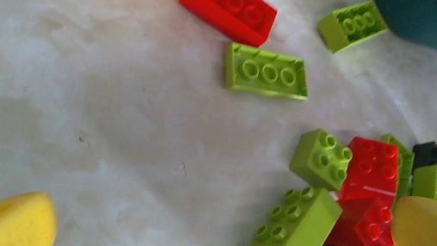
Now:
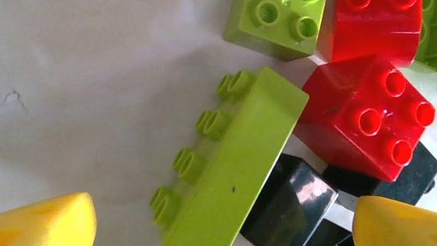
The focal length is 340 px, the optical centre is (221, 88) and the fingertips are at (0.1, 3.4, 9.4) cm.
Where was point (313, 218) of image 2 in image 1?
out of view
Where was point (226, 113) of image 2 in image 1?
[301, 208]
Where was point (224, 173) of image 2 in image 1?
[298, 240]
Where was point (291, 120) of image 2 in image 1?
[333, 221]
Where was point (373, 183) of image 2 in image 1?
out of view
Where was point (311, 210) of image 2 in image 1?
out of view
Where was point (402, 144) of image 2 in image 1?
out of view
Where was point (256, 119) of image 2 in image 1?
[317, 216]
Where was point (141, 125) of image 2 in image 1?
[239, 205]
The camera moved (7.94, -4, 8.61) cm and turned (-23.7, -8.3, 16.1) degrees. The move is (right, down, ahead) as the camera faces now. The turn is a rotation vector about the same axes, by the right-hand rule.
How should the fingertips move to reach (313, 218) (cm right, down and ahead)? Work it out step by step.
In image 1: out of view, so can't triangulate
Depth by eye ≈ 11.2 cm
Right of the camera = (x − centre x) × depth ÷ focal length = (313 − 221) × 11.2 ÷ 340 = 3.0 cm
Down from the camera = (y − centre y) × depth ÷ focal length = (218 − 88) × 11.2 ÷ 340 = 4.3 cm
From the fingertips = (right, down, depth) − fingertips = (3.0, 4.3, 11.2) − (0.1, 3.4, 9.4) = (2.9, 0.9, 1.8) cm
Between the fingers? maybe
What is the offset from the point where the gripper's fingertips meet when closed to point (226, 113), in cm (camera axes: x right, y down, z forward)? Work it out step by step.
In image 1: (301, 208)
Lens distortion: small
Without the rotation = (301, 208) rotated by (23.7, 8.3, -16.1) degrees = (362, 33)
Shift in x = 362 − 226 = 136 px
Pixels from centre = 362 − 221 = 141 px
Depth = (focal length × move right − pixels from centre × move ahead) ÷ shift = (340 × 7.94 − 141 × 8.61) ÷ 136 = (2699.6 − 1214.01) ÷ 136 = 1485.59 ÷ 136 = 10.9 cm
Right of the camera = (x − centre x) × depth ÷ focal length = (226 − 221) × 10.9 ÷ 340 = 0.2 cm
Down from the camera = (y − centre y) × depth ÷ focal length = (113 − 88) × 10.9 ÷ 340 = 0.8 cm
From the fingertips = (right, down, depth) − fingertips = (0.2, 0.8, 10.9) − (0.1, 3.4, 9.4) = (0.1, -2.6, 1.5) cm
Between the fingers? no
